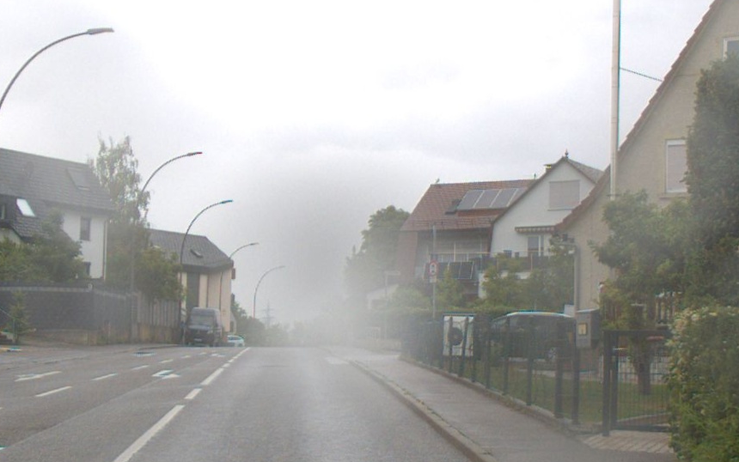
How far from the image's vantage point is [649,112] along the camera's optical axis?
3728 centimetres

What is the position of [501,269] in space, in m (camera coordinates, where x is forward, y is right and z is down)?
(78.68, 7.46, 2.05)

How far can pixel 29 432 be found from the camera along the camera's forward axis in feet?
53.0

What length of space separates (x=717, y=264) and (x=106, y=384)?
1624 centimetres

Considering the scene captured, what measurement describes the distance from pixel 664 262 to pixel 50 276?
1826 inches

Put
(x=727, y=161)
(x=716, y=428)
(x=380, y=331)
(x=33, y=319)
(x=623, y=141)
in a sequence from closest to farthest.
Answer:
(x=716, y=428) → (x=727, y=161) → (x=623, y=141) → (x=33, y=319) → (x=380, y=331)

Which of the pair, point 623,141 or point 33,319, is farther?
point 33,319

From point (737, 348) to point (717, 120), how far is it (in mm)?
3579

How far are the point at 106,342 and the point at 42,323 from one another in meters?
3.08

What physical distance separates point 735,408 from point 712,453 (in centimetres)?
45

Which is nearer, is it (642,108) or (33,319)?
(642,108)

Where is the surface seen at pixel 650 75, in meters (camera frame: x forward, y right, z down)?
(37.61, 7.53, -3.98)

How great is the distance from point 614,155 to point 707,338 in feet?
89.5

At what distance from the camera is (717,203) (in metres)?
12.3

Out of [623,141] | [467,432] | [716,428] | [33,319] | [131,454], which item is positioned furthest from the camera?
[33,319]

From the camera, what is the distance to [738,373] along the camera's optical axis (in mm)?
9357

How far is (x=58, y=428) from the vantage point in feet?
55.4

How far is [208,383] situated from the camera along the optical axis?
86.5 feet

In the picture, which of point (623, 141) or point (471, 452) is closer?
point (471, 452)

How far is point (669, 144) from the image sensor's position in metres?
37.0

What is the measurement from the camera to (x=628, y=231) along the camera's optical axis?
20581 mm

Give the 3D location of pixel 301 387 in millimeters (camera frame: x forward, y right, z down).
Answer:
(24787, -1222, 2688)

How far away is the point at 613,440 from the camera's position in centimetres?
1415
